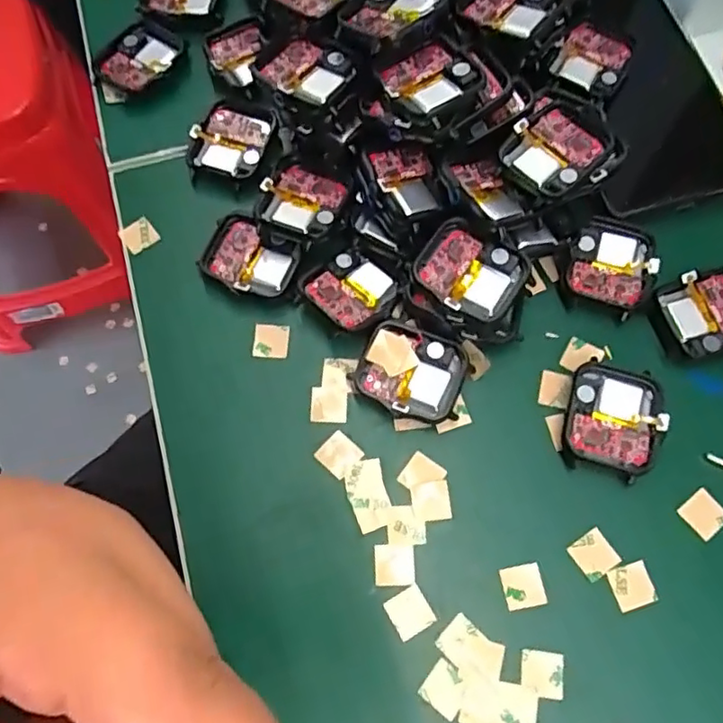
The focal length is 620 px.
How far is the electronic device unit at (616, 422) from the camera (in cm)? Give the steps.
Edges: (598, 361), (571, 468)
Physical span ≈ 4.5 cm
Span in the image = sqrt((598 - 571)^2 + (468 - 361)^2) = 110 px
Distance = focal length * physical span / span in the image = 620 * 4.5 / 110 = 25.4 cm
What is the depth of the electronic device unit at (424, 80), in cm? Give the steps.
Edges: (389, 106), (473, 58)
Physical span ≈ 4.1 cm
Span in the image = sqrt((473 - 389)^2 + (106 - 58)^2) = 97 px
Distance = focal length * physical span / span in the image = 620 * 4.1 / 97 = 26.2 cm
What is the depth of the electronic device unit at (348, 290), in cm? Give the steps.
Edges: (323, 264), (384, 318)
Physical span ≈ 3.6 cm
Span in the image = sqrt((384 - 323)^2 + (318 - 264)^2) = 81 px
Distance = focal length * physical span / span in the image = 620 * 3.6 / 81 = 27.6 cm
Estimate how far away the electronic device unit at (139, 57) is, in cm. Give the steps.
Edges: (107, 85), (169, 31)
Physical span ≈ 4.3 cm
Span in the image = sqrt((169 - 107)^2 + (85 - 31)^2) = 82 px
Distance = focal length * physical span / span in the image = 620 * 4.3 / 82 = 32.5 cm
